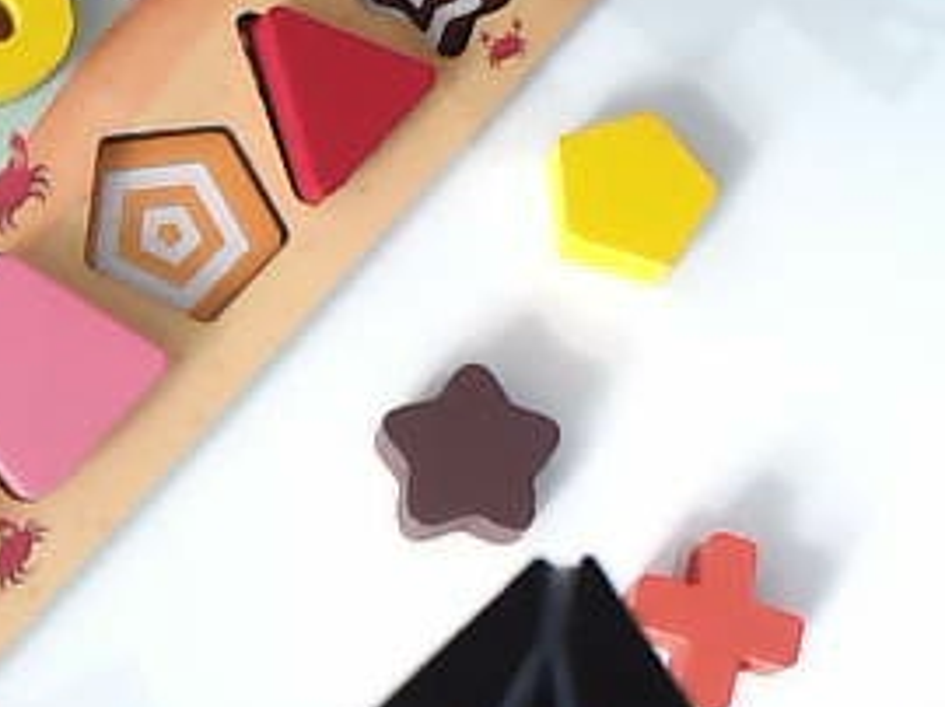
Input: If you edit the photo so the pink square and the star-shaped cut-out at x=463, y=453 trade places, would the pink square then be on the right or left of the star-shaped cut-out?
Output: right
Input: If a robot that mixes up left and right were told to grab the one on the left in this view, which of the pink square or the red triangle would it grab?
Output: the red triangle
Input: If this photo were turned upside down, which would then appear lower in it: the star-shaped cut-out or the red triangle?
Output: the red triangle
